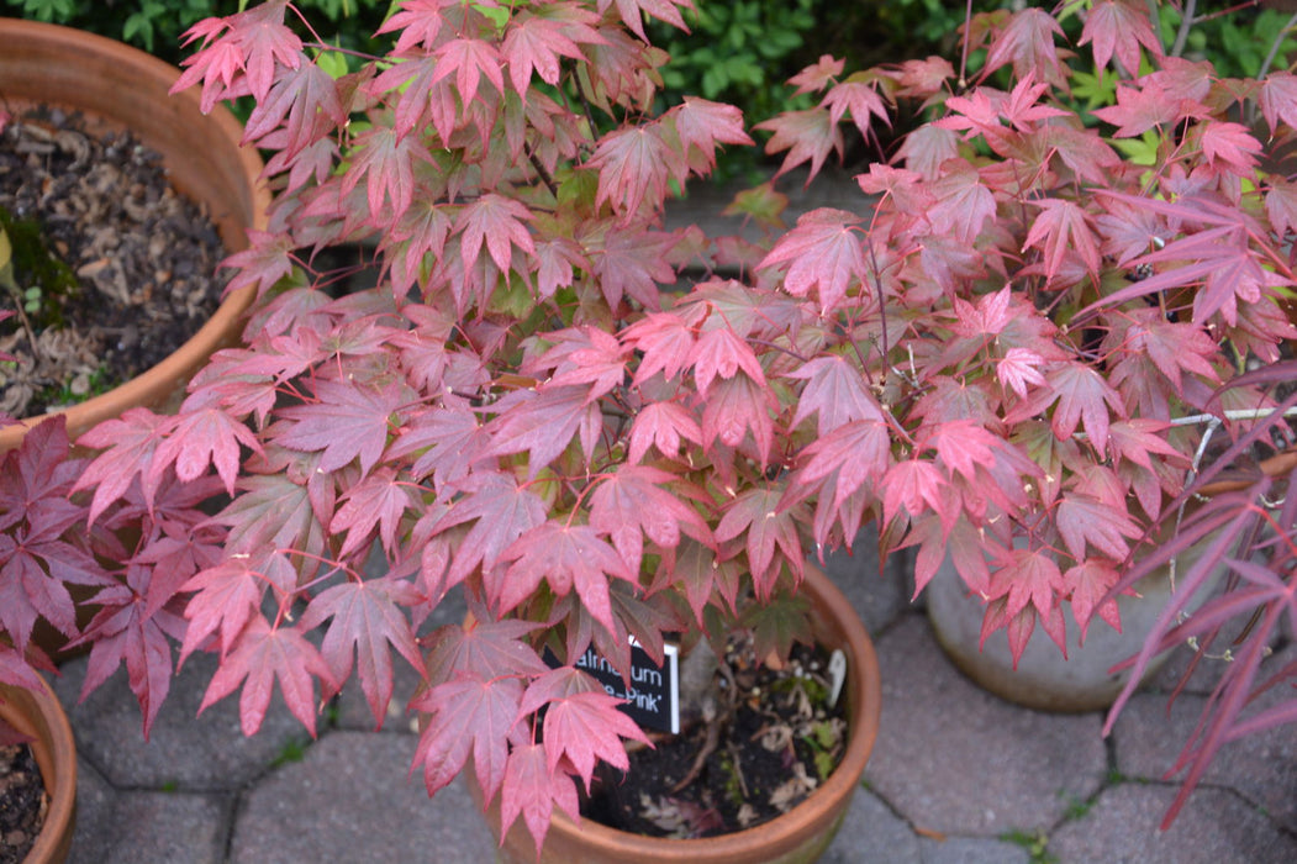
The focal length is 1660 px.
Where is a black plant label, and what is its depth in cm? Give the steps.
Pixel: (641, 686)
Endpoints: (546, 651), (679, 705)
Span in the image = √((679 - 546)² + (705 - 651)²) = 144 px
Actual span ≈ 8.2 cm
Distance = focal length × actual span / span in the image = 1660 × 8.2 / 144 = 94.5 cm
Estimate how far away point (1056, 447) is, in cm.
83.5
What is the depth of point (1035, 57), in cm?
95.3
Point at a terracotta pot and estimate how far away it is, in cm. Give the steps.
Pixel: (776, 833)
Endpoints: (504, 860), (878, 693)
Span in the image = √((878 - 504)² + (860 - 693)²) = 410 px
Actual span ≈ 24.0 cm
Distance = focal length × actual span / span in the image = 1660 × 24.0 / 410 = 97.2 cm
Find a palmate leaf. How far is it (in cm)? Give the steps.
Pixel: (132, 642)
Endpoints: (126, 569), (146, 739)
Span in the image = √((146 - 126)² + (739 - 569)²) = 171 px
Actual span ≈ 9.1 cm
Distance = focal length × actual span / span in the image = 1660 × 9.1 / 171 = 88.3 cm
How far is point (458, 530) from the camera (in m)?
0.788
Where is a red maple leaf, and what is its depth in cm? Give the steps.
Pixel: (365, 633)
Endpoints: (352, 579), (381, 725)
Span in the image = √((381 - 352)² + (725 - 579)²) = 149 px
Actual span ≈ 7.0 cm
Distance = focal length × actual span / span in the image = 1660 × 7.0 / 149 = 78.0 cm
